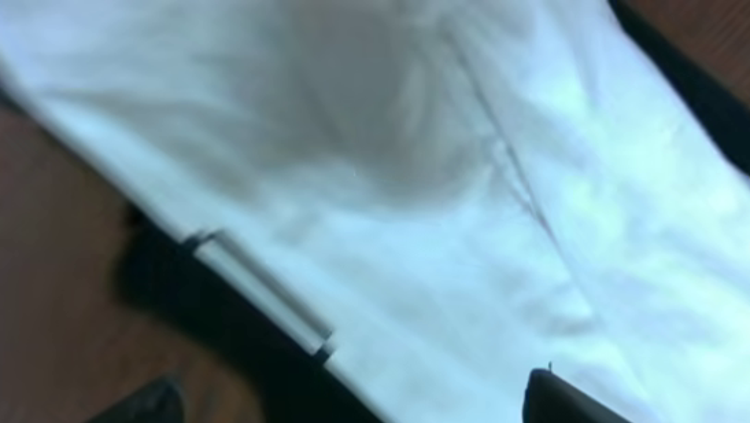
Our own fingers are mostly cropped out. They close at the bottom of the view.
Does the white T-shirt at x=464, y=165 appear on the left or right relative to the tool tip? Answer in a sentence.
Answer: With the gripper as reference, the white T-shirt at x=464, y=165 sits to the right.
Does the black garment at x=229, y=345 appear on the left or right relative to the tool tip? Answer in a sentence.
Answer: With the gripper as reference, the black garment at x=229, y=345 sits to the left.
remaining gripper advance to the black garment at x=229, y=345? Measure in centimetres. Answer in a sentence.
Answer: The along-axis distance from the fingertips to the black garment at x=229, y=345 works out to 12.5 cm.
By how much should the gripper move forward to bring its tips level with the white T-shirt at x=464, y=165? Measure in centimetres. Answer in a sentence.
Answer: Counting only the direction the gripper points, the white T-shirt at x=464, y=165 is ahead of the jaw tips by 13.3 cm.
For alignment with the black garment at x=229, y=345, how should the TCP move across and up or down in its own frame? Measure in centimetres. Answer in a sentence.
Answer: To line the gripper up with the black garment at x=229, y=345 in its own frame, it should move 6.6 cm to the left and 7.9 cm down.
